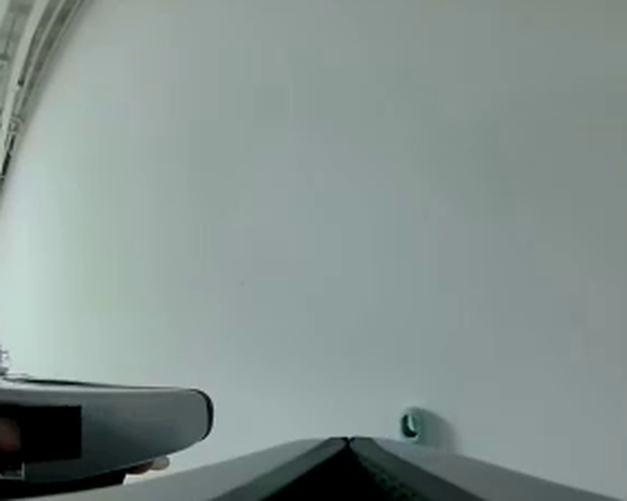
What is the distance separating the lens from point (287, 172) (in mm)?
363

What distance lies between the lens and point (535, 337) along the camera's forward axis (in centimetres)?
20.9

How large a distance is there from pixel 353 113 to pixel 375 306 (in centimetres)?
18.9

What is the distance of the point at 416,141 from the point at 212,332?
0.349m

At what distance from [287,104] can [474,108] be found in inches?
8.28

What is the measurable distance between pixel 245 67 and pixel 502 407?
0.484 m

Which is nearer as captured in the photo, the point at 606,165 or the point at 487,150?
the point at 606,165

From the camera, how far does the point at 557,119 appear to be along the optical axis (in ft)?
0.662

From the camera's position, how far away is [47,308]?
99.4cm

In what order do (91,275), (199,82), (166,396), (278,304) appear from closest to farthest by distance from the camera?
(166,396), (278,304), (199,82), (91,275)

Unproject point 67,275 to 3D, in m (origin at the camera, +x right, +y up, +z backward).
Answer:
(-0.701, -0.065, -0.846)

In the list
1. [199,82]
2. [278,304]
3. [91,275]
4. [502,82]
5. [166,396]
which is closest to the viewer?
[166,396]

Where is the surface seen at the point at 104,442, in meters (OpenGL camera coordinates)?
(-0.073, -0.064, -0.095)

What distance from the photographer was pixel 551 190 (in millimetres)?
206

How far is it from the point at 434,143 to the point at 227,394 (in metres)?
0.391

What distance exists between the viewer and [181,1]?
54.2cm

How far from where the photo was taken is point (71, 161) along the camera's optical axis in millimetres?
852

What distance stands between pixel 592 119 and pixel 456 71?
119 millimetres

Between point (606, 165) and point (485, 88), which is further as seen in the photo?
point (485, 88)

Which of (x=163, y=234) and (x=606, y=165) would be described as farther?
(x=163, y=234)

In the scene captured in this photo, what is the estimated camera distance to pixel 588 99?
0.186 metres

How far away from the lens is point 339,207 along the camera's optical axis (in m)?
0.320

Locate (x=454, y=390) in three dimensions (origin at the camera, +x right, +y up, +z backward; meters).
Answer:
(0.115, -0.117, -0.246)
